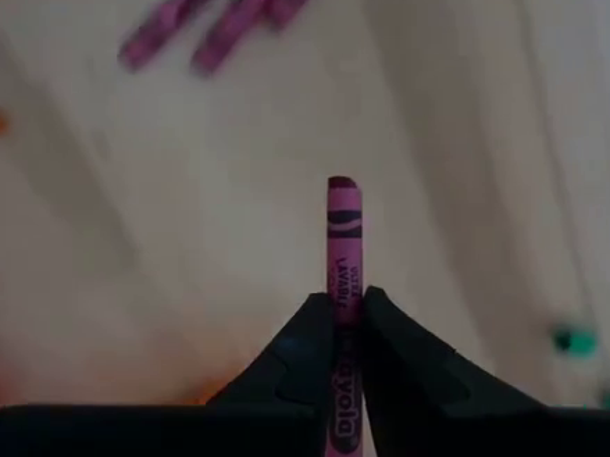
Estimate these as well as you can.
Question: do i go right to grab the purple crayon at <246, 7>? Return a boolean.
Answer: False

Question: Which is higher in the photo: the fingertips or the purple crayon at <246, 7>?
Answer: The purple crayon at <246, 7>

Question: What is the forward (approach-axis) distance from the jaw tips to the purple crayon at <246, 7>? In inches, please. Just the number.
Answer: 2.5

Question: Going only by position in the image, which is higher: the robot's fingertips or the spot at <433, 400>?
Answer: The robot's fingertips

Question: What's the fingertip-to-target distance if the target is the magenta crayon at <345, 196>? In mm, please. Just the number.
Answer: 29

